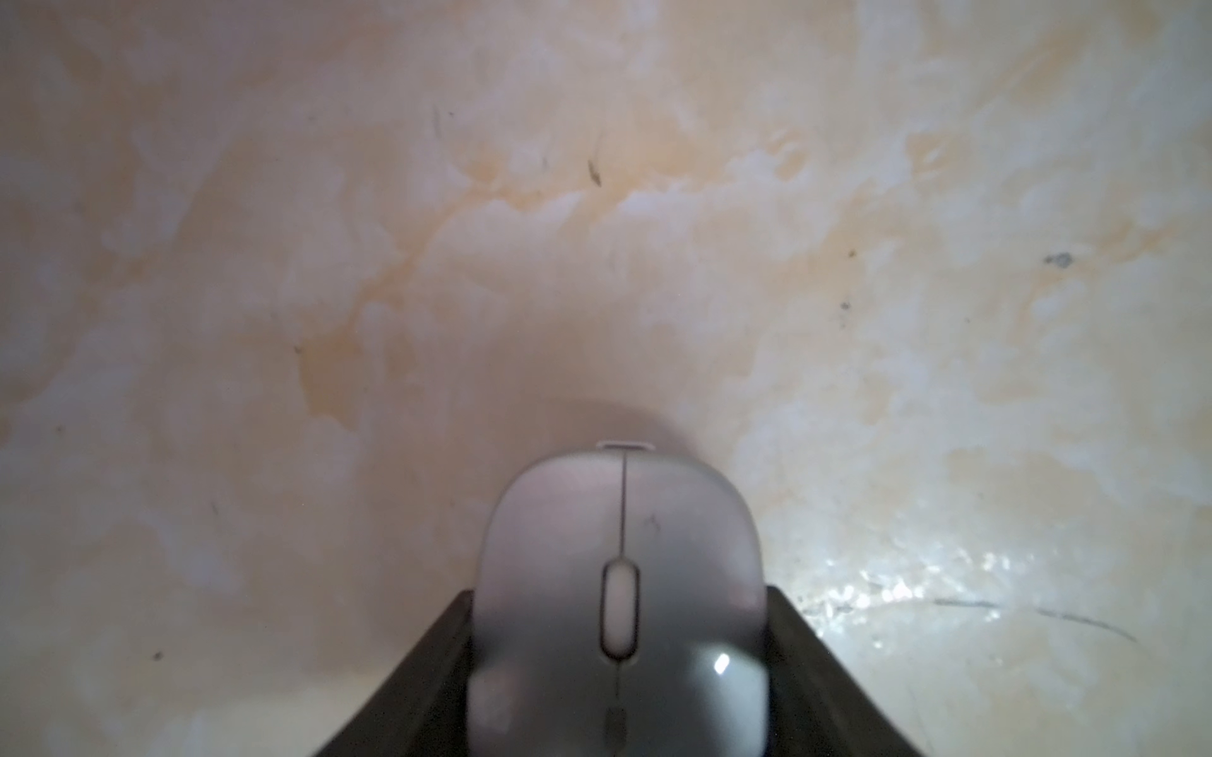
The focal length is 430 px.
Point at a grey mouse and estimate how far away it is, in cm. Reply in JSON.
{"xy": [663, 671], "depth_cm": 7.2}
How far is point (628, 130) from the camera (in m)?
0.09
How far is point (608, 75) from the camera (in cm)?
8.6
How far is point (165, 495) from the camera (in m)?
0.10
